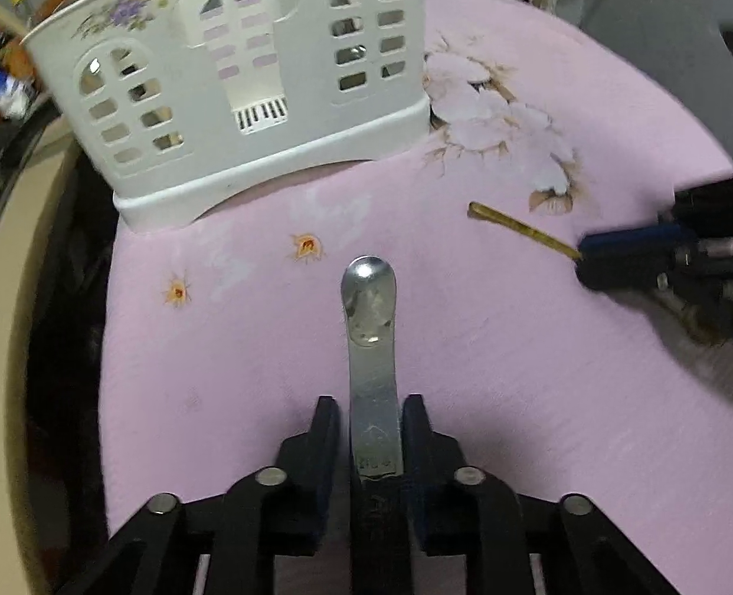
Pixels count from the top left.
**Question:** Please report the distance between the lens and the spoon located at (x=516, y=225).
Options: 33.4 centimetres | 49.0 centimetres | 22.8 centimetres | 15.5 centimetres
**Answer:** 15.5 centimetres

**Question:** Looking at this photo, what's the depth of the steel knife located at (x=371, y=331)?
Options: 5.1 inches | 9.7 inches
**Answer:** 5.1 inches

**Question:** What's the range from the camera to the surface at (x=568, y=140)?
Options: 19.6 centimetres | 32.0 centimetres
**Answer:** 19.6 centimetres

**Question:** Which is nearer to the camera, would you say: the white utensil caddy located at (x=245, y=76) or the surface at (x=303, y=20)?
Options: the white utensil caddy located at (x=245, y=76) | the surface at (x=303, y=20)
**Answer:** the surface at (x=303, y=20)

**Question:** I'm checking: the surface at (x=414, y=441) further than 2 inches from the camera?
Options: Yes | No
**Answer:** Yes

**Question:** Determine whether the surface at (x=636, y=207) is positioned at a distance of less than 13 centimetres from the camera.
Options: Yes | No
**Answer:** No

